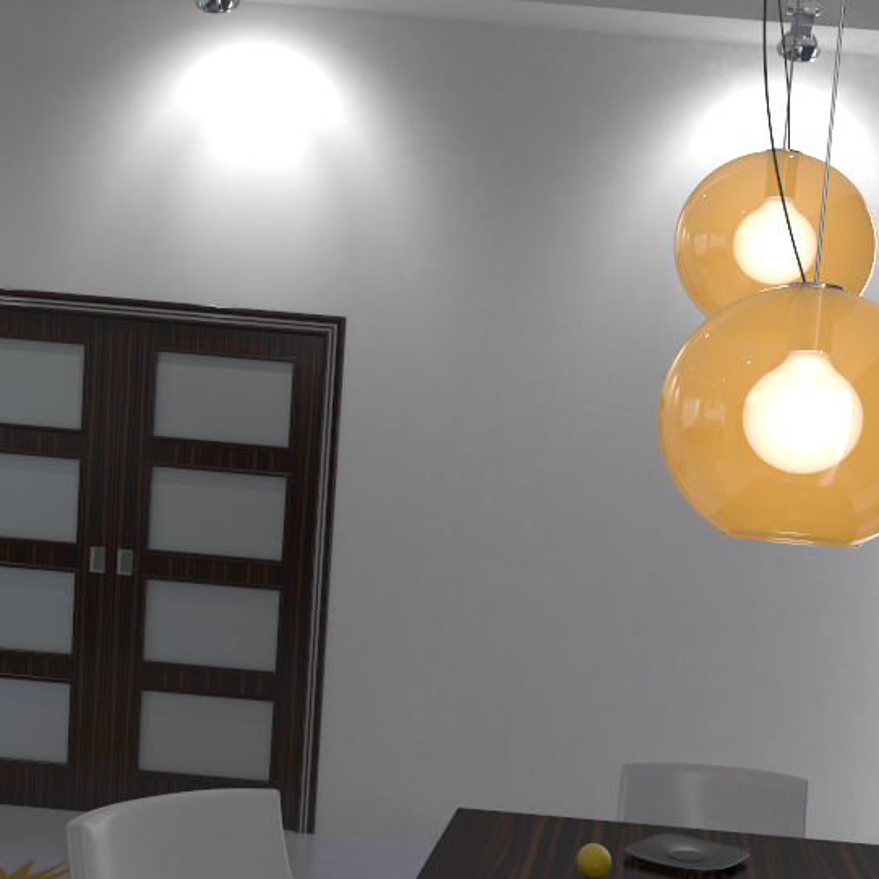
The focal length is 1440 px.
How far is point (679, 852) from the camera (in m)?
3.03
